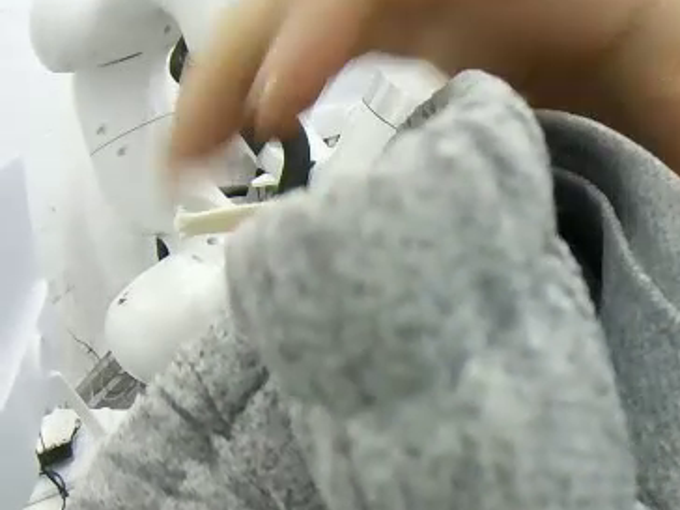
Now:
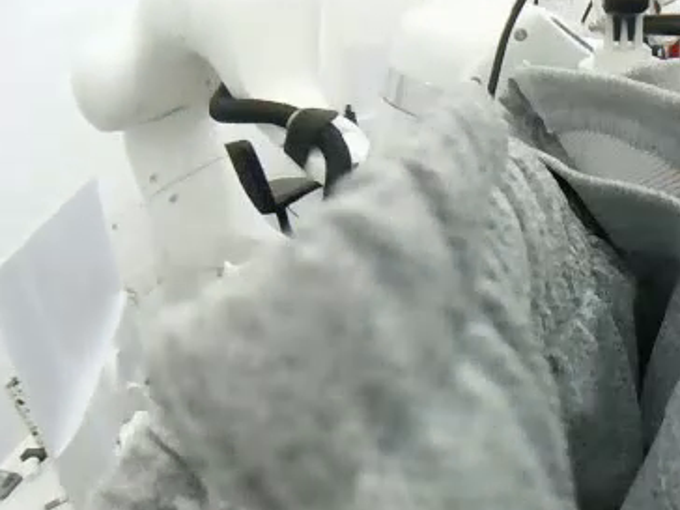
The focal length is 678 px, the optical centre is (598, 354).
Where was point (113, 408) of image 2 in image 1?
[37, 393]
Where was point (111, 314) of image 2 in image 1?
[32, 299]
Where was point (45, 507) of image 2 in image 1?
out of view
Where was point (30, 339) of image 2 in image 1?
out of view
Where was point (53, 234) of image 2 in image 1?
out of view
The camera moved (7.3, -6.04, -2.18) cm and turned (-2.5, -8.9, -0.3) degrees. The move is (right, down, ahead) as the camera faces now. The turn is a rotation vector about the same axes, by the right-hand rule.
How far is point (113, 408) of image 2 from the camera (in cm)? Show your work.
Same point in image 1: (37, 393)
Lens distortion: too large to triangulate
Depth ~ 82.7 cm
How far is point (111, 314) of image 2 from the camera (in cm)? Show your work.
Same point in image 1: (32, 299)
Lens distortion: too large to triangulate
Depth ~ 95.4 cm
